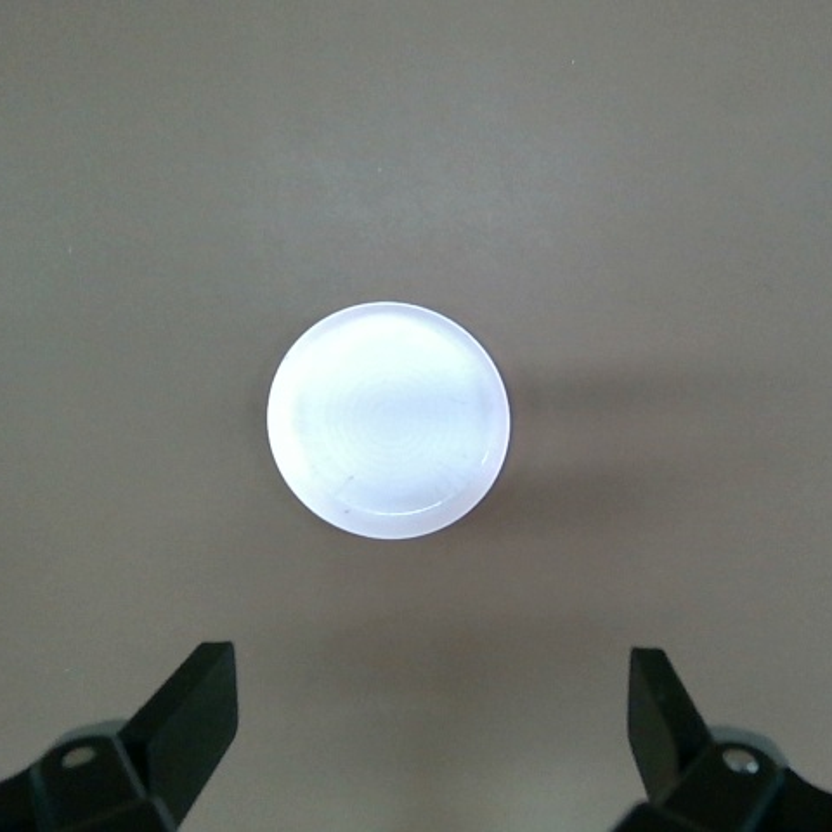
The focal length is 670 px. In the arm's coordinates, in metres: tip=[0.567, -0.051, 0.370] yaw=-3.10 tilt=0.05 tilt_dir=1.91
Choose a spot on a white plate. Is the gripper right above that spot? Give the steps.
White plate: pixel (387, 408)
Where the gripper would land: (457, 418)
Gap right in the image ≈ -0.054 m
Gap up in the image ≈ 0.009 m
Image right, in the arm's axes = (cos(yaw), sin(yaw)) = (cos(-3.10), sin(-3.10)) = (-0.999, -0.042)
Image up, in the arm's axes = (-sin(yaw), cos(yaw)) = (0.042, -0.999)
Move = gap right * image right + gap up * image up = -0.054 * (-0.999, -0.042) + 0.009 * (0.042, -0.999) = (0.054, -0.007) m
Goal = tip + move = (0.567, -0.051) + (0.054, -0.007) = (0.621, -0.058) m
Distance to move = sqrt(0.054^2 + (-0.007)^2) = 0.054 m
Lined up (within 0.02 m)? 0.054 >= 0.02, so no
